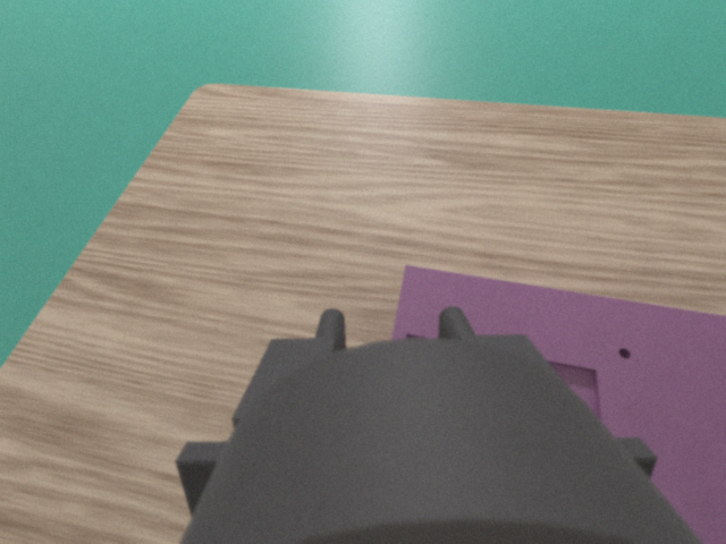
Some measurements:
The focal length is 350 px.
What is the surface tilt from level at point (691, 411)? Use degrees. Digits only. 0
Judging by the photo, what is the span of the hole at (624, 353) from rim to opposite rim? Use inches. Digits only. 0.2
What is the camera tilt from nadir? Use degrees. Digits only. 30
